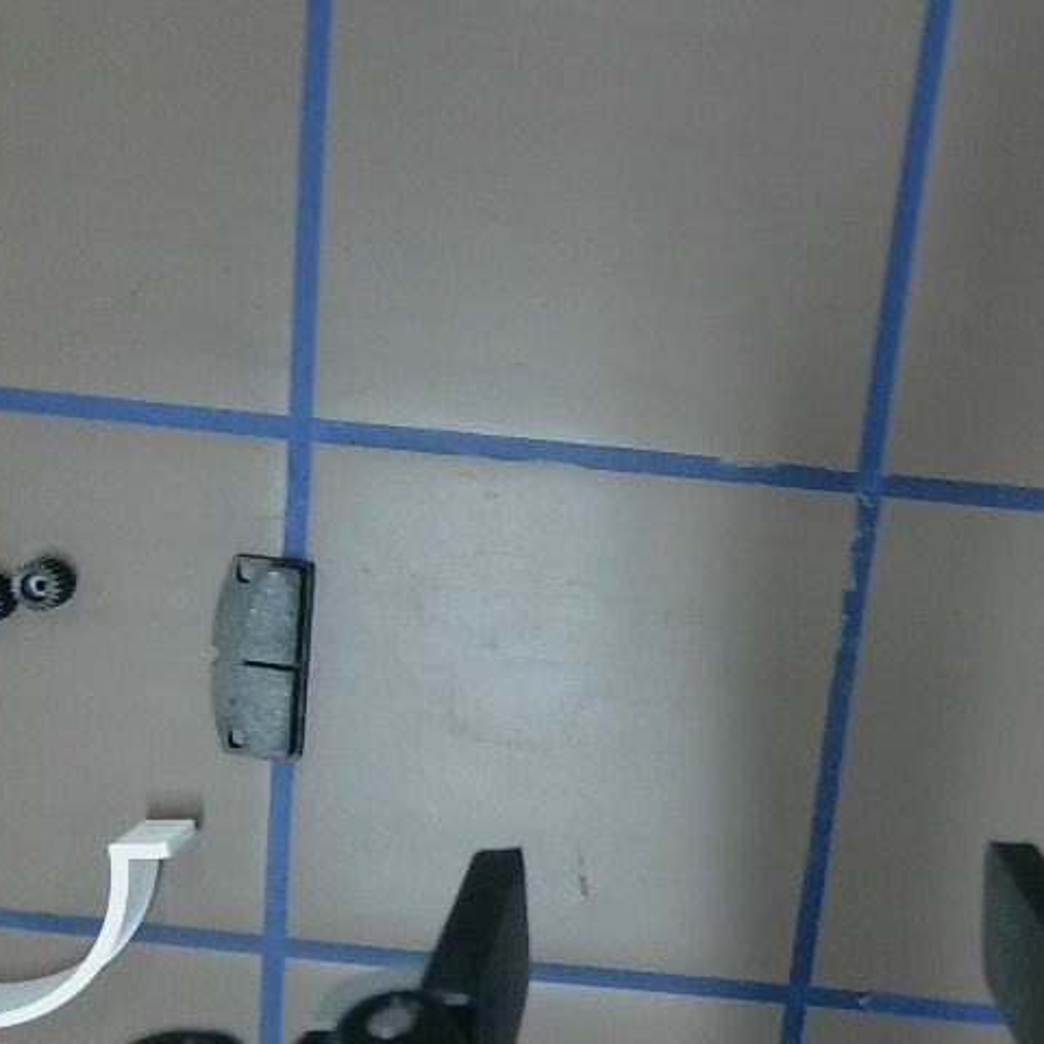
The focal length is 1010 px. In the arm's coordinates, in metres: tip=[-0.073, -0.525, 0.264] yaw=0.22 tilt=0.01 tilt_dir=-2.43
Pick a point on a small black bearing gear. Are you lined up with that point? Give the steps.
Small black bearing gear: pixel (46, 581)
Where the gripper would land: (712, 586)
Gap right in the picture ≈ -0.283 m
Gap up in the picture ≈ 0.007 m
Picture right, in the arm's axes = (cos(yaw), sin(yaw)) = (cos(0.22), sin(0.22)) = (0.976, 0.218)
Picture up, in the arm's axes = (-sin(yaw), cos(yaw)) = (-0.218, 0.976)
Move = gap right × picture right + gap up × picture up = -0.283 × (0.976, 0.218) + 0.007 × (-0.218, 0.976) = (-0.278, -0.055) m
New position = tip + move = (-0.073, -0.525) + (-0.278, -0.055) = (-0.351, -0.580) m
Length of the move = √((-0.278)² + (-0.055)²) = 0.283 m
Lined up (within 0.02 m)? 0.283 ≥ 0.02, so no
